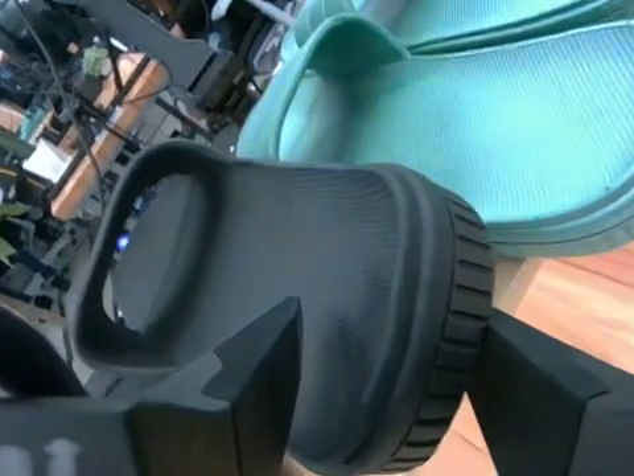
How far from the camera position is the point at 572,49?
0.477 ft

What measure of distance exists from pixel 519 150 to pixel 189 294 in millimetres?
142

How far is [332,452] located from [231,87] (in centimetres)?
57.0

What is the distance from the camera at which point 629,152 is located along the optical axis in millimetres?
118

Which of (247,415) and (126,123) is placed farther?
(126,123)

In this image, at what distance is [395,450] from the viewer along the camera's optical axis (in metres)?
0.090

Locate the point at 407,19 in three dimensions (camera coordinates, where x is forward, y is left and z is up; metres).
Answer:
(0.237, -0.051, 0.122)

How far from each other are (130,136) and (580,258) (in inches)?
73.35

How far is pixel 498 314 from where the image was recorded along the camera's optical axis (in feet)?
0.298

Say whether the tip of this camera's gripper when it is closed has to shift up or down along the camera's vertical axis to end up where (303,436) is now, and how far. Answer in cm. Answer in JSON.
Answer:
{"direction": "down", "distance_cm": 2.9}

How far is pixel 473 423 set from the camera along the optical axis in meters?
0.284

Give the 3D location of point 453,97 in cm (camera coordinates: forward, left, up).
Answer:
(17.7, -5.8, 5.9)

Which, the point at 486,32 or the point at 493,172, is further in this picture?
the point at 486,32

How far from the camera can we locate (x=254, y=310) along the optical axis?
0.481ft

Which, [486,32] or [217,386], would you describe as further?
[486,32]

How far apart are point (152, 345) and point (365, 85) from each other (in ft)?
0.543

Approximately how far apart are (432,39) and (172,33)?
1.666 feet

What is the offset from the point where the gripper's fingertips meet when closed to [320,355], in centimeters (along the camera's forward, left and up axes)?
(0.4, 1.5, -1.1)

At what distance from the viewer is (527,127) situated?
14.4 centimetres

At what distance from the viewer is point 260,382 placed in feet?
0.221

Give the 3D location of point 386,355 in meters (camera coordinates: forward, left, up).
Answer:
(0.090, -0.015, -0.025)

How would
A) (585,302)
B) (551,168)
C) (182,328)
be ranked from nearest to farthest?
(551,168) → (182,328) → (585,302)

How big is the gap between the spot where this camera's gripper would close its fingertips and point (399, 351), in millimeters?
20

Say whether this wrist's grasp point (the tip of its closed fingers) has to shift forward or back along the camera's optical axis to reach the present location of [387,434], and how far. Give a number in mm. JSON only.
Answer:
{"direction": "back", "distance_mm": 20}

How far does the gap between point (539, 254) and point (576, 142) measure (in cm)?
3.8

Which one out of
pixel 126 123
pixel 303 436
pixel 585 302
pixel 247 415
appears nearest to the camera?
pixel 247 415

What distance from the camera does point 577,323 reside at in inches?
10.48
